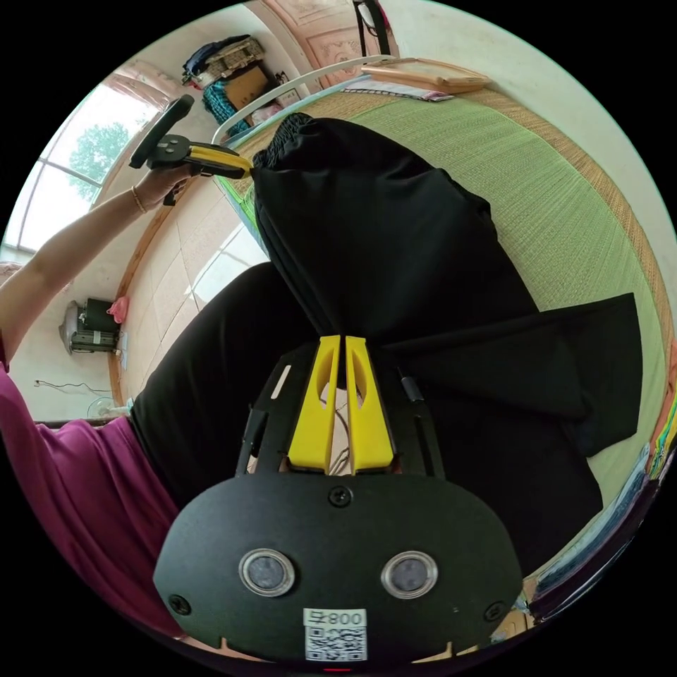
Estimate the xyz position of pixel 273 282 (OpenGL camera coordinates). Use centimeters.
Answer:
(-11.2, 10.4, -30.8)

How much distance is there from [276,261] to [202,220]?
6.395ft

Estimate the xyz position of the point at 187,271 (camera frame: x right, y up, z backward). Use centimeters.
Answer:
(-135.6, 65.3, -136.6)

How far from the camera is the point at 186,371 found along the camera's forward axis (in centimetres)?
23.0

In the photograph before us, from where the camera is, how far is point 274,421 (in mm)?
70

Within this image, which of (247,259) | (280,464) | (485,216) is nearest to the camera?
(280,464)

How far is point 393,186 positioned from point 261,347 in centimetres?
32.0

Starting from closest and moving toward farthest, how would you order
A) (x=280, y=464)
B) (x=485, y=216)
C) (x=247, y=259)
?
(x=280, y=464) → (x=485, y=216) → (x=247, y=259)

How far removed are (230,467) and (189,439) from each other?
7.1 centimetres

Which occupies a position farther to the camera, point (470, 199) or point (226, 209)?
point (226, 209)

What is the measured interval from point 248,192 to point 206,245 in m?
1.426

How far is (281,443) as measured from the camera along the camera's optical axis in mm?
63

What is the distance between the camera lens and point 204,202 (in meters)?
1.416

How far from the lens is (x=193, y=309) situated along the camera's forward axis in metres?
1.295

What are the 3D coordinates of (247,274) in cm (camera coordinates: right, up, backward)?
(-16.2, 12.2, -30.8)

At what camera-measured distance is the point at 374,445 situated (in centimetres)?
6.4

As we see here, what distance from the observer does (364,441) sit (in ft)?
0.214

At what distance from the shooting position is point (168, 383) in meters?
0.216

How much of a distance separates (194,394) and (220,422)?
5.4cm

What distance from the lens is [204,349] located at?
0.814ft

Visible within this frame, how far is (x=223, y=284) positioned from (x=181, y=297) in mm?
541

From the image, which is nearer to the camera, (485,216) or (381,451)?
(381,451)

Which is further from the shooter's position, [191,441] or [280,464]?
[191,441]
